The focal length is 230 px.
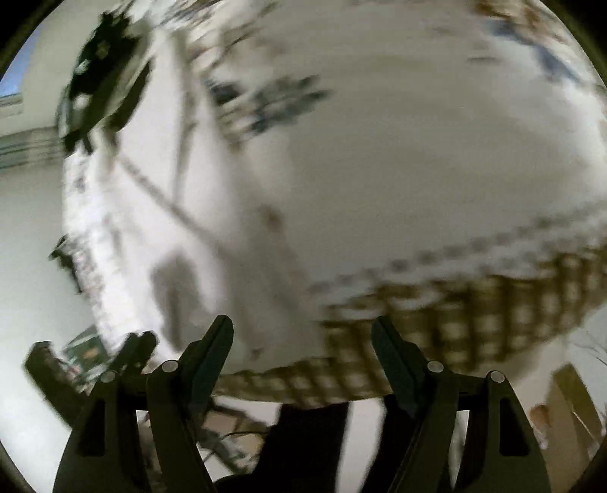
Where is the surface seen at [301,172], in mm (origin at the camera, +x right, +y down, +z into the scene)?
(1, -68, 179)

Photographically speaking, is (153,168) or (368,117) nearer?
(368,117)

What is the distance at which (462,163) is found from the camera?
0.127m

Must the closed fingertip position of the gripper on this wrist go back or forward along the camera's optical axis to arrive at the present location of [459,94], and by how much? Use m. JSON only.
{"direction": "back", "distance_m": 0.028}

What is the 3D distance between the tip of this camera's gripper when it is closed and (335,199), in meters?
0.099

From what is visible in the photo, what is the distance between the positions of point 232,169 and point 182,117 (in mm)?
94

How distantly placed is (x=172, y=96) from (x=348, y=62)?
0.201 metres

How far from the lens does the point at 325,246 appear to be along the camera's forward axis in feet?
0.643

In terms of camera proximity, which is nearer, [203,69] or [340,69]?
[340,69]

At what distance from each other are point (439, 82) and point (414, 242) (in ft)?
0.398

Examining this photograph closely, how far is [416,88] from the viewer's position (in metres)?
0.110

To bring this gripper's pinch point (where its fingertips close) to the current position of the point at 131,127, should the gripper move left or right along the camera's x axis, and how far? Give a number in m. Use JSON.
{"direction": "left", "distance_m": 0.240}

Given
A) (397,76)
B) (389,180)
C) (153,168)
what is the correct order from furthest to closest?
(153,168), (389,180), (397,76)

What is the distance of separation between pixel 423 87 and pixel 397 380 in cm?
17.0

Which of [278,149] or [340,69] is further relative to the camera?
[278,149]

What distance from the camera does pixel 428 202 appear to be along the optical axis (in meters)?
0.150

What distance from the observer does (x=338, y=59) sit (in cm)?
11.6

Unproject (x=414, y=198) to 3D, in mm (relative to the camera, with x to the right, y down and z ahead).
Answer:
(82, -43, 153)

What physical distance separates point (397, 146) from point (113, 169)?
392 millimetres

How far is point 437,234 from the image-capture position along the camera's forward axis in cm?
15.5

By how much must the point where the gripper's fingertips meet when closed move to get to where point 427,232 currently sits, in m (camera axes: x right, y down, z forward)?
(0.094, -0.056, 0.029)

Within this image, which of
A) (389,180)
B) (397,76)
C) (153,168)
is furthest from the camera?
(153,168)

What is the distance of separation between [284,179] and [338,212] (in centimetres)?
5.1

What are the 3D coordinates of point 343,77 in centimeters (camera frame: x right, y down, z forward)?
(2.9, -12.4, 12.5)

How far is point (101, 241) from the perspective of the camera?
33.2 cm

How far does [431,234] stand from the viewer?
0.157 meters

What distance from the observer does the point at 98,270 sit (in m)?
0.369
